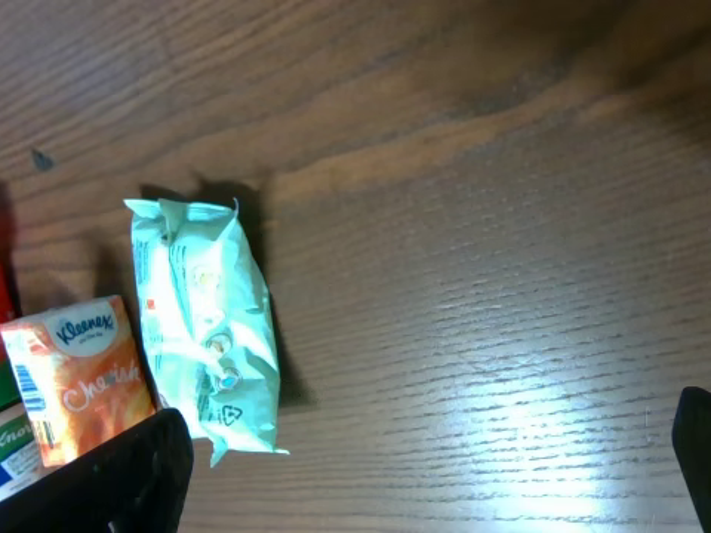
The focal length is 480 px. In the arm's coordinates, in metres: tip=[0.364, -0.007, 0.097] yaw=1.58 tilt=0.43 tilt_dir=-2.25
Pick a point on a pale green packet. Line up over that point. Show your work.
Pale green packet: at (202, 283)
Going straight down, the gripper lands at: (508, 310)
Offset right in the picture: about -0.130 m
Offset up in the picture: about 0.007 m
Picture right, in the arm's axes = (cos(yaw), sin(yaw)) = (cos(1.58), sin(1.58)) = (-0.009, 1.000)
Picture up, in the arm's axes = (-sin(yaw), cos(yaw)) = (-1.000, -0.009)
Move = offset right * picture right + offset up * picture up = -0.130 * (-0.009, 1.000) + 0.007 * (-1.000, -0.009) = (-0.006, -0.130) m
New position = tip + move = (0.364, -0.007) + (-0.006, -0.130) = (0.358, -0.137) m
Length of the move = sqrt((-0.006)^2 + (-0.130)^2) = 0.130 m
Lined up already (within 0.02 m)? 0.130 >= 0.02, so no
